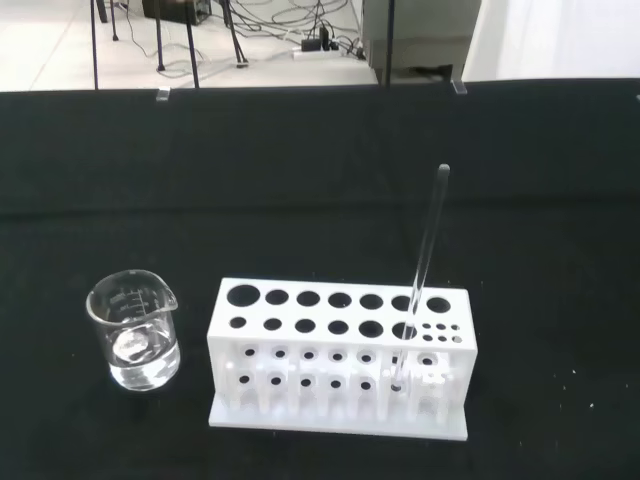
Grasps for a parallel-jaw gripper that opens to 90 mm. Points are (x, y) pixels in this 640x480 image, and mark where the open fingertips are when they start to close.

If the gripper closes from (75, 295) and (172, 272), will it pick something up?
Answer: No

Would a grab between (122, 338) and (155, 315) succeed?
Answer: No

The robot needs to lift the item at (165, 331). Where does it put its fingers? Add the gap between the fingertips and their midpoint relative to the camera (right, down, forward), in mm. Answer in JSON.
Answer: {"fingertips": [[83, 333], [184, 303]], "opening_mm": 90, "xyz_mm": [-170, 70, 557]}

